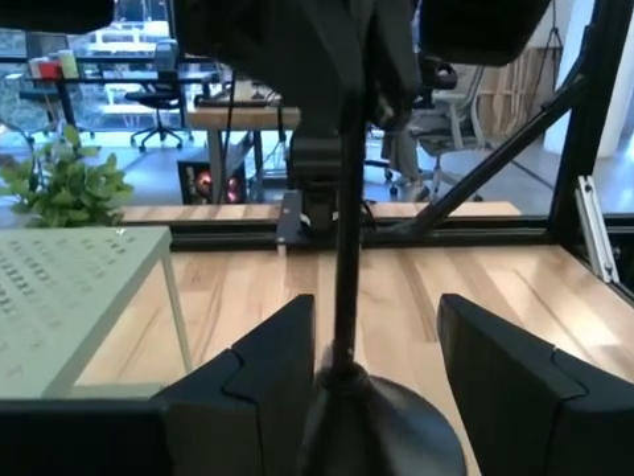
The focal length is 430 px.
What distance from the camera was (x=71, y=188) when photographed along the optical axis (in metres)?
0.57

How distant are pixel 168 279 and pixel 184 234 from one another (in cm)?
35.0

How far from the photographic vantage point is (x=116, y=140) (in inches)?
171.94

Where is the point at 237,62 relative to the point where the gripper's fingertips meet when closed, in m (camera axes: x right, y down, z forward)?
(-0.040, -0.072, 0.019)

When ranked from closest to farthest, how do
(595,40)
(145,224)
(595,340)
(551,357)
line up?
(551,357) < (595,340) < (595,40) < (145,224)

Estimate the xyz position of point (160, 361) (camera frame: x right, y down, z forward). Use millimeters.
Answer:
(-157, 124, 437)

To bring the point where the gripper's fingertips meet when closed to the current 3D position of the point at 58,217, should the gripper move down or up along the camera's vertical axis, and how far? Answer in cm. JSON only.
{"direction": "up", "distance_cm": 4.6}

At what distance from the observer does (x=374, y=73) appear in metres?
0.09

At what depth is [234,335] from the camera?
47.4 cm

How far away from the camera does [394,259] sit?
2.045 feet

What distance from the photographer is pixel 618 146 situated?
4.02 m

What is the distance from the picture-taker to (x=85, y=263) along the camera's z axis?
286 mm

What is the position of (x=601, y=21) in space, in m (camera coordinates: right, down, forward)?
(0.364, -0.277, 0.524)

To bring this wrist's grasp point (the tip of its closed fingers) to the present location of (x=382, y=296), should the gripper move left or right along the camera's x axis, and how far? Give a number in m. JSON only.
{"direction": "right", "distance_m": 0.066}

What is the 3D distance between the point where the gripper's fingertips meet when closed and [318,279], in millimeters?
469

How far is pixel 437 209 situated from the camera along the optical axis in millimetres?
641

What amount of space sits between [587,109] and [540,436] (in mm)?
644

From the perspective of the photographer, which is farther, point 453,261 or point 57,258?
point 453,261

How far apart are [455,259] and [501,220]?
0.456 ft

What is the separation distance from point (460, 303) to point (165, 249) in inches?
10.87

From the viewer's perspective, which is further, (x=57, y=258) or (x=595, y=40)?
(x=595, y=40)

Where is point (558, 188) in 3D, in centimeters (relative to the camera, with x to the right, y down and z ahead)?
(36.5, -7.5, 62.6)

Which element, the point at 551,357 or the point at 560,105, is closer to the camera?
the point at 551,357

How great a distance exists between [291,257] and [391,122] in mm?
556

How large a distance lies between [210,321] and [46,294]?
25.4 cm

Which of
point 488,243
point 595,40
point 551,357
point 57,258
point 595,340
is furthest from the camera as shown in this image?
point 488,243

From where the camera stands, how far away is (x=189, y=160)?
2.67 m
